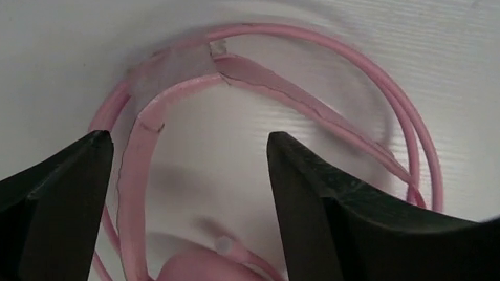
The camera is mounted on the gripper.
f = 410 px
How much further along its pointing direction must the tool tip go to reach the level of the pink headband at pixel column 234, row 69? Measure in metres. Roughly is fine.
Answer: approx. 0.06 metres
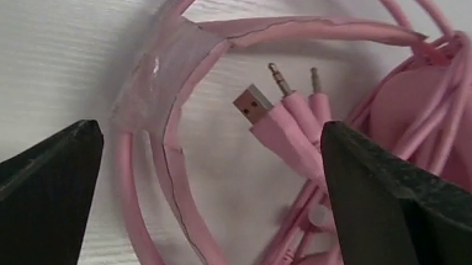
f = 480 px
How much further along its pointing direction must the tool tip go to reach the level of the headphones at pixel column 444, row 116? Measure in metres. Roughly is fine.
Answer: approx. 0.03 metres
